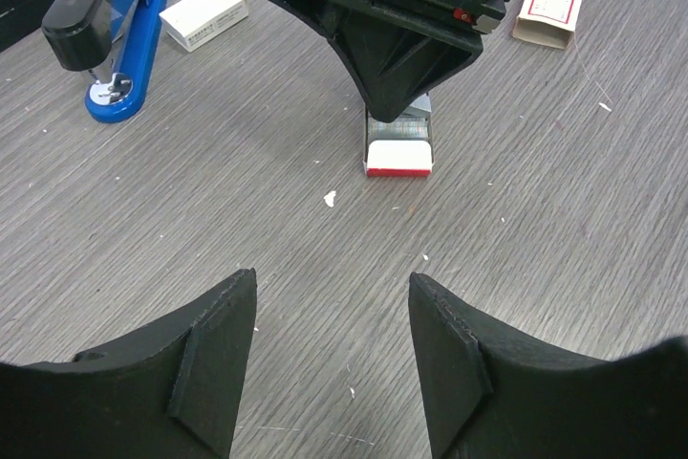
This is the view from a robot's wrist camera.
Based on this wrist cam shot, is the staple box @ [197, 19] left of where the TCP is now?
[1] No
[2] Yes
[2] Yes

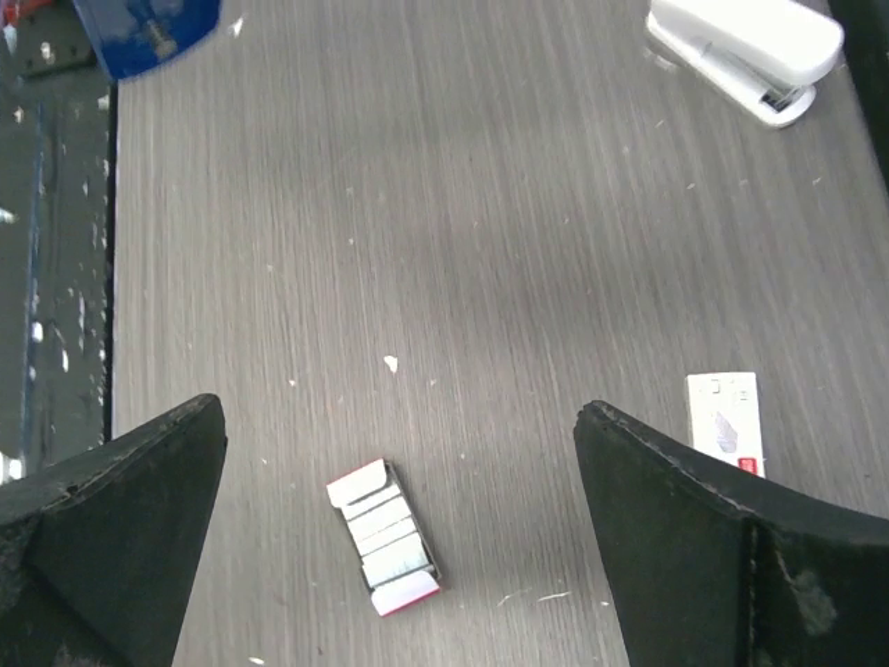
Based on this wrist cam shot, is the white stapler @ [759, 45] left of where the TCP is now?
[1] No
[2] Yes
[1] No

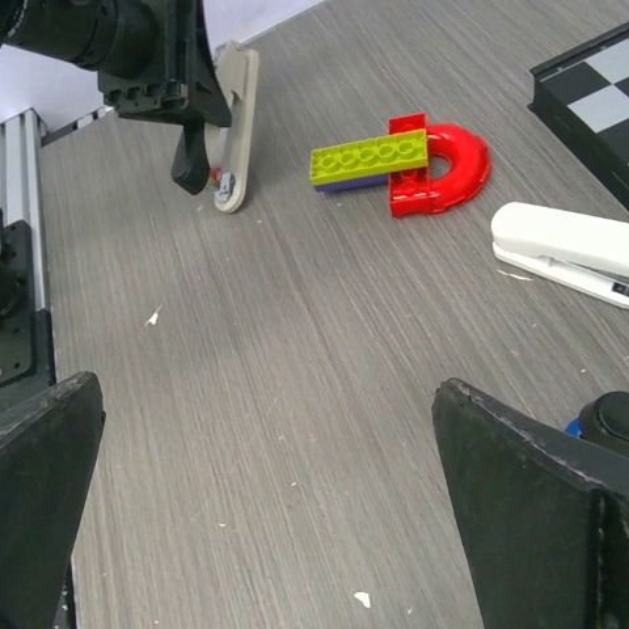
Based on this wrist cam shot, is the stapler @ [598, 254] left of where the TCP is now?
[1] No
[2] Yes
[1] No

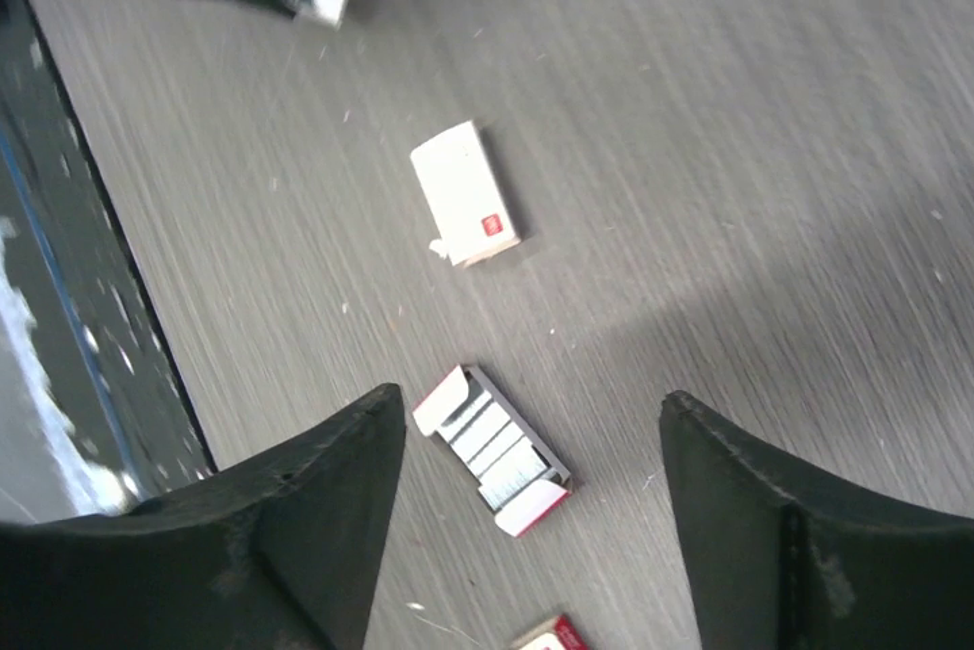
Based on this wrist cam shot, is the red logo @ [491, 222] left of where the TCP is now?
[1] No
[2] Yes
[2] Yes

